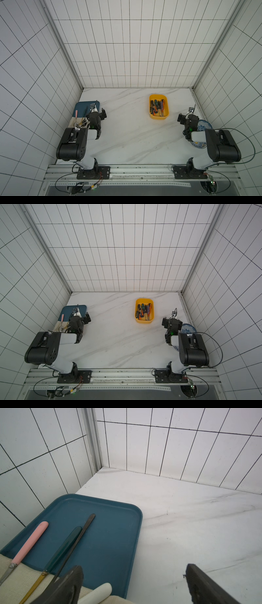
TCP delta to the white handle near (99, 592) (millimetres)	left by 44 / down by 91 / forward by 27
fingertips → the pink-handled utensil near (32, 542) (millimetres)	217
